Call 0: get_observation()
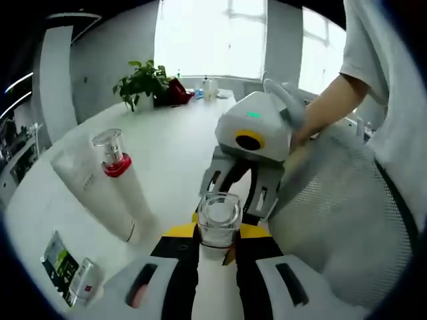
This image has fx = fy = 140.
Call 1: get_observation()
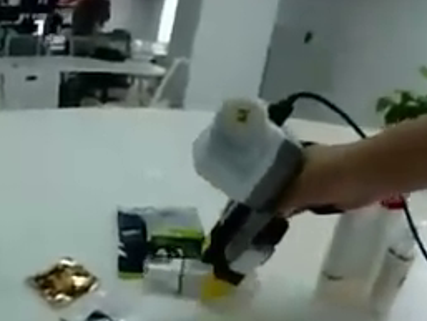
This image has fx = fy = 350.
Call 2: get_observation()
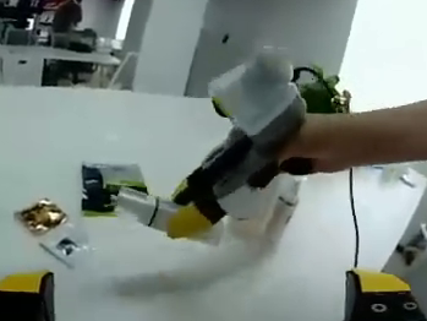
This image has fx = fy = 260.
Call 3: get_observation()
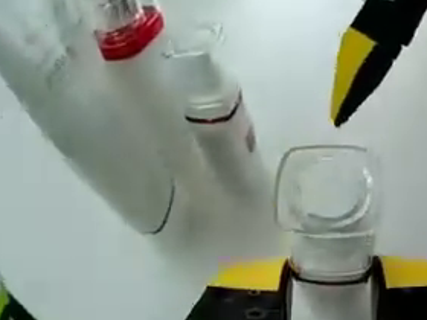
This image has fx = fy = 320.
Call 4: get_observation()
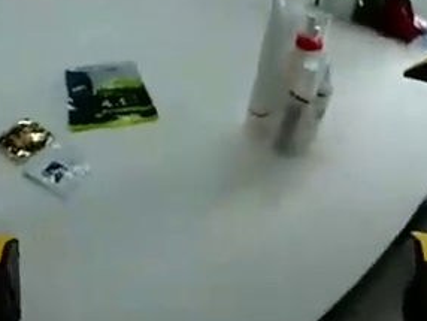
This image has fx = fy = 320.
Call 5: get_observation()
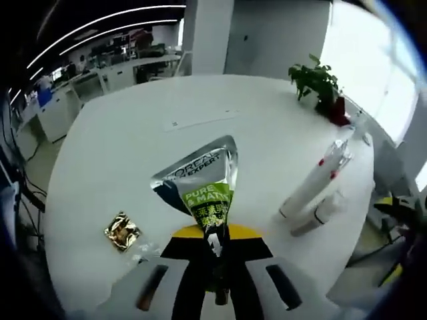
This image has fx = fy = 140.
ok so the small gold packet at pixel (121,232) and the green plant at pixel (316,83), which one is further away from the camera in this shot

The green plant

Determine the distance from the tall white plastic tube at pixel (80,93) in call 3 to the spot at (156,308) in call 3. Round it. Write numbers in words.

Fourteen centimetres

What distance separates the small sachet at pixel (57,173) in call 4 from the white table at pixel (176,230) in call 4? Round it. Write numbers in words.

Fourteen centimetres

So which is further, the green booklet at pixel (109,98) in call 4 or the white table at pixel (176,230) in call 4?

The green booklet

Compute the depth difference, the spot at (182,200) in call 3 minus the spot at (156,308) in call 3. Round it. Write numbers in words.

Five centimetres

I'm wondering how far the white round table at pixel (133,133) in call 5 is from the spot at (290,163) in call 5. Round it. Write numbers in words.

Forty-six centimetres

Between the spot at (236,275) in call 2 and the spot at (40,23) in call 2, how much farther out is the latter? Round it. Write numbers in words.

Three hundred six centimetres

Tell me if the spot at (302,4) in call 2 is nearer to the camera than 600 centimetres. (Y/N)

Y

